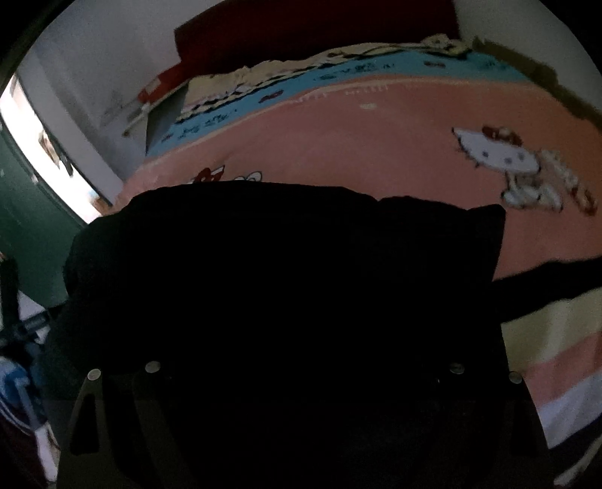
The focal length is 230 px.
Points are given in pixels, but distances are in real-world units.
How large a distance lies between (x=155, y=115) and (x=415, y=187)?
1291 mm

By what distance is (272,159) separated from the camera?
0.359m

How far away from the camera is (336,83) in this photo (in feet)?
1.661

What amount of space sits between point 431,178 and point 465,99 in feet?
1.069

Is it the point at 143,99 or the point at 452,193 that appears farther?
the point at 143,99

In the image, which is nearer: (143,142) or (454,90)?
(454,90)

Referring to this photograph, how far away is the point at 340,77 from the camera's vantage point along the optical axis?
0.533 m

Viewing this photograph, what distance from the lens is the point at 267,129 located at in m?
0.439

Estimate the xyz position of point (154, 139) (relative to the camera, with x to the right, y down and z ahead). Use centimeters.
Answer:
(-85.7, -66.3, 97.8)

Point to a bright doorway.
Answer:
(41,150)

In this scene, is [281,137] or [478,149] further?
[281,137]

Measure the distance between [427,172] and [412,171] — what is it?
0.020 meters

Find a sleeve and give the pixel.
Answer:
(556, 278)

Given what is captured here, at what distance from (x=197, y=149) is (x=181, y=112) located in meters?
0.708

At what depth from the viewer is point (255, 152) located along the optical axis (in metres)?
0.393

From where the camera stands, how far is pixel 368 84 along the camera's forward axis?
17.83 inches

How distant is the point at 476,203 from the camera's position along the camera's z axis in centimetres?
20.4

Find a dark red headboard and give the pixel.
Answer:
[301,26]

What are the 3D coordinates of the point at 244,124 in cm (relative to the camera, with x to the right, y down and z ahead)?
(-15.6, -33.6, 50.6)

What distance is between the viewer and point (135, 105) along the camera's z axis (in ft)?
2.746
